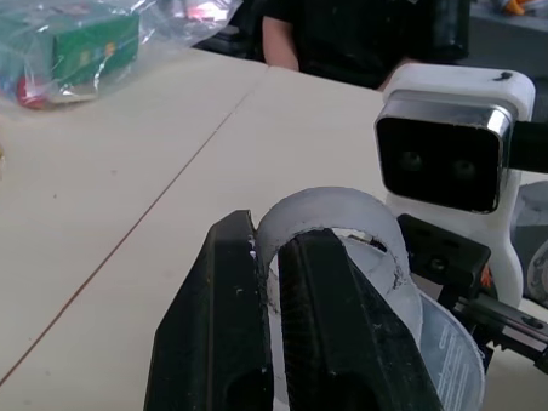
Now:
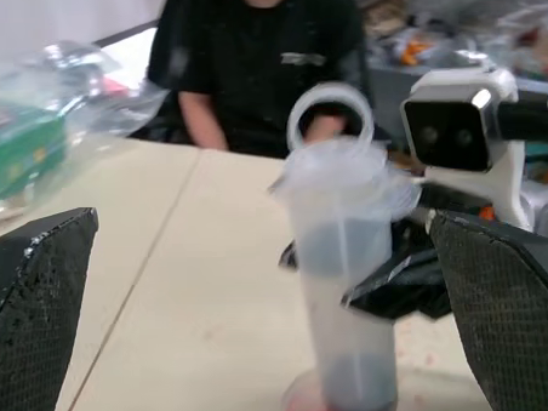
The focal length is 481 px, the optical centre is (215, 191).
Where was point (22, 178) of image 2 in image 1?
[91, 67]
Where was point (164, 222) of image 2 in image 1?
[219, 125]
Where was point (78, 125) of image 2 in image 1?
[148, 23]
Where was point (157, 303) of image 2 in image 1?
[199, 191]
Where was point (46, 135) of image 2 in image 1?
[117, 28]
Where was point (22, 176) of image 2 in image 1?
[91, 64]
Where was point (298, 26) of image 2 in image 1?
out of view
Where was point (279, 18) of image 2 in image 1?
out of view
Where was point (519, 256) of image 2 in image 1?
on the gripper
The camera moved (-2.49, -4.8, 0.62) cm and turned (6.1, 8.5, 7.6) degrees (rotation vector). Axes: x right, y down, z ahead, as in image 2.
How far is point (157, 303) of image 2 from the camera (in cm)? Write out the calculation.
In image 1: (199, 191)
Lens distortion: small
Corrected for the turn = (199, 191) rotated by (-6.1, -8.5, -7.6) degrees = (130, 250)
Parallax in y = 250 - 303 = -53 px
Pixels from centre = 250 - 191 = 59 px
Depth = (focal length × move down - pixels from centre × move ahead) / parallax = (481 × (-4.8) - 59 × 0.62) / (-53) = (-2308.8 - 36.58) / (-53) = -2345.38 / (-53) = 44.3 cm
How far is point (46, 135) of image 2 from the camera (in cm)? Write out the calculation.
In image 1: (117, 28)
Lens distortion: small
Corrected for the turn = (117, 28) rotated by (-6.1, -8.5, -7.6) degrees = (26, 96)
Parallax in y = 96 - 135 = -39 px
Pixels from centre = 96 - 191 = -95 px
Depth = (focal length × move down - pixels from centre × move ahead) / parallax = (481 × (-4.8) - (-95) × 0.62) / (-39) = (-2308.8 - (-58.9)) / (-39) = -2249.9 / (-39) = 57.7 cm
